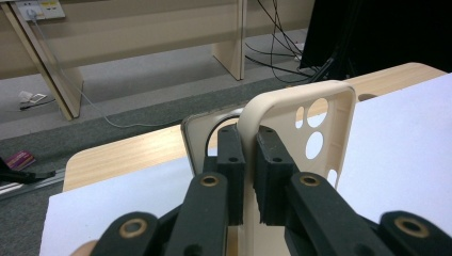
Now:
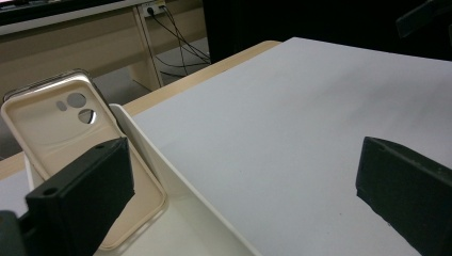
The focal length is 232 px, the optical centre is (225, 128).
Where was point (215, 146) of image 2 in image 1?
hidden
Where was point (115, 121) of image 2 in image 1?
hidden
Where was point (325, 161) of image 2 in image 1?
out of view
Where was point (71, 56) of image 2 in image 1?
[169, 22]
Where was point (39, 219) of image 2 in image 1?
on the gripper
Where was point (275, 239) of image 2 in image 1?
out of view
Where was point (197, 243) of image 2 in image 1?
out of view
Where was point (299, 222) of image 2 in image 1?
out of view
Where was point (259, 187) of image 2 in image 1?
out of view
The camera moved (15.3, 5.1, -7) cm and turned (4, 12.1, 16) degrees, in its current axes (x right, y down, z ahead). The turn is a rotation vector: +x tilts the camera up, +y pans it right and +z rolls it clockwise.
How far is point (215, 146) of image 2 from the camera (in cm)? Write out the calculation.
Match in image 1: hidden, so can't triangulate
Estimated depth: about 33.6 cm
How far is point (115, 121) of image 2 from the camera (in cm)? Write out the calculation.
Match in image 1: hidden, so can't triangulate
Estimated depth: about 25.7 cm
